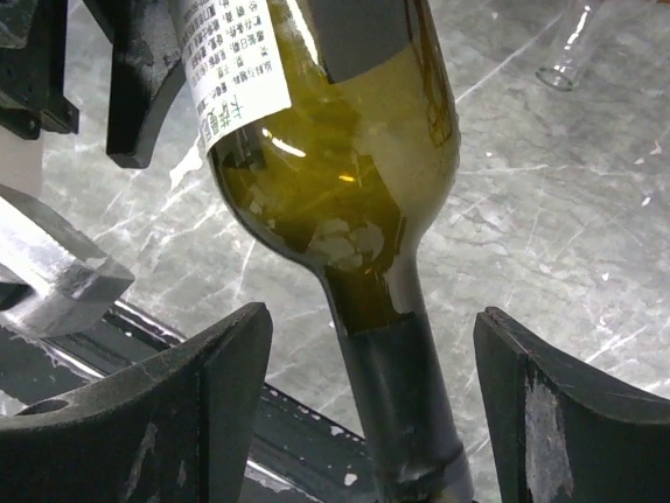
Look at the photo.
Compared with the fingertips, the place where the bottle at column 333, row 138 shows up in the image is higher.
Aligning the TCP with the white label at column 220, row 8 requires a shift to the left.
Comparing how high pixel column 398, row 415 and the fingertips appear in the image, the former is lower.
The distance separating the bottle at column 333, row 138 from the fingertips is 5.5cm.
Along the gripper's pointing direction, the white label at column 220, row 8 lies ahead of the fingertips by 3.9cm.
